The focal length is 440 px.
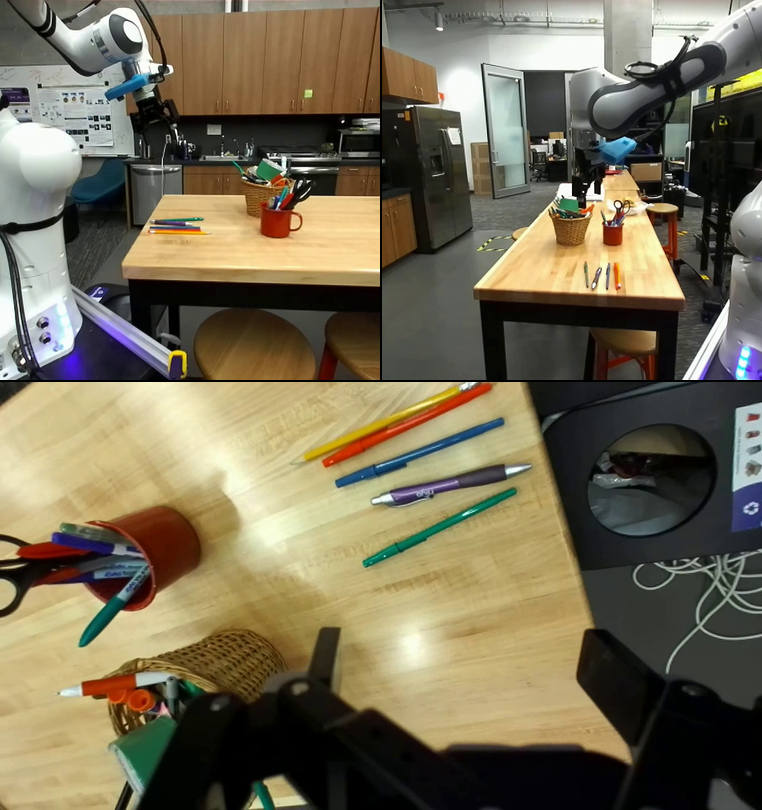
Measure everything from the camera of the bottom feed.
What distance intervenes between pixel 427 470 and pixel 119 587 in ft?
1.084

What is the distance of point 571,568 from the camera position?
0.386 m

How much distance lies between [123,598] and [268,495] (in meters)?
0.170

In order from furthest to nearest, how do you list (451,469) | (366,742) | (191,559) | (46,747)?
(46,747), (191,559), (451,469), (366,742)

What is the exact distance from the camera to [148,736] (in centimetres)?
39.4

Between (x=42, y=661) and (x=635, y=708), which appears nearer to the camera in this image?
(x=635, y=708)

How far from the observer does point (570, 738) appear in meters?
0.463

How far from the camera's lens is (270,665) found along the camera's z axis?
18.95 inches

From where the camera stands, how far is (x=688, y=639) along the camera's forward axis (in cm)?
140.2

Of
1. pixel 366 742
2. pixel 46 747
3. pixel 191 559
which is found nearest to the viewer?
pixel 366 742

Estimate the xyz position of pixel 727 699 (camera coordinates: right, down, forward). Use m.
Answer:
(1.162, 0.344, 1.470)

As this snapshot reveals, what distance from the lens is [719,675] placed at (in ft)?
4.717

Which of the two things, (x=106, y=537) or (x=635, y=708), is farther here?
(x=106, y=537)

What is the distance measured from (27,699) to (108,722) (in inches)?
5.79

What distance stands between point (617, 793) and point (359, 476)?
34.7 cm

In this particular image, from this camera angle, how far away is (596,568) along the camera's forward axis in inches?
33.22

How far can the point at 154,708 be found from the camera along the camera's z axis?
428 mm

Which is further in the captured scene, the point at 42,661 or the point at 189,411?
the point at 42,661

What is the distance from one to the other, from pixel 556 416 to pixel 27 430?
74.1 cm

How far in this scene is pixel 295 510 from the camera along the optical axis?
1.392ft

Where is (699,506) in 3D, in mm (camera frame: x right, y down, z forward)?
(554, -156, 761)

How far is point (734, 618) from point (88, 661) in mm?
1662

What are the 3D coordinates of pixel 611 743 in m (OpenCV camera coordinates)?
(0.240, 0.154, 0.455)
